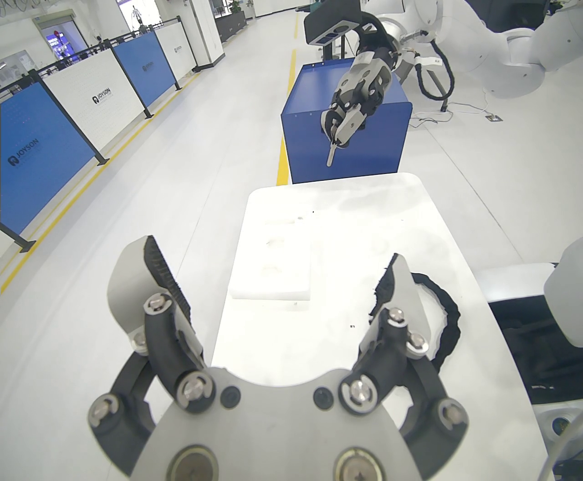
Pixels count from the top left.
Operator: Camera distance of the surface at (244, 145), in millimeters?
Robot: around 2404 millimeters
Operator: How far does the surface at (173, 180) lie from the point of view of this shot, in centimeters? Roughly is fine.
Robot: around 223 centimeters
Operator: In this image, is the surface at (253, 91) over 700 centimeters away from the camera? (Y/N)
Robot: N
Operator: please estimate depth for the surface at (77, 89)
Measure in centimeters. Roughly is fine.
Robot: around 254 centimeters
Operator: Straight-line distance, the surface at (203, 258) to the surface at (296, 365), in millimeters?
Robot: around 1216 millimeters
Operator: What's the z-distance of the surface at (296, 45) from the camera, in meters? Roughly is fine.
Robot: around 4.88 meters
